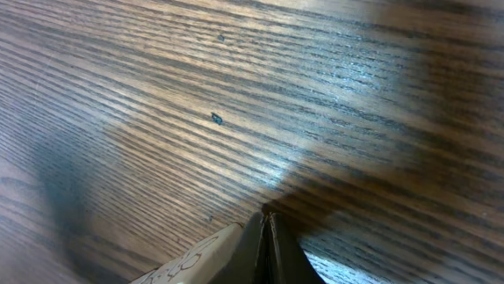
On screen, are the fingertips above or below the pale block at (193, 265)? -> The fingertips appear above the pale block at (193, 265) in the image.
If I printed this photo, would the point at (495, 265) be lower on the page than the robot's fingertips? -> Yes.
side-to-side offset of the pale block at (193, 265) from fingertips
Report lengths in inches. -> Approximately 0.9 in left.
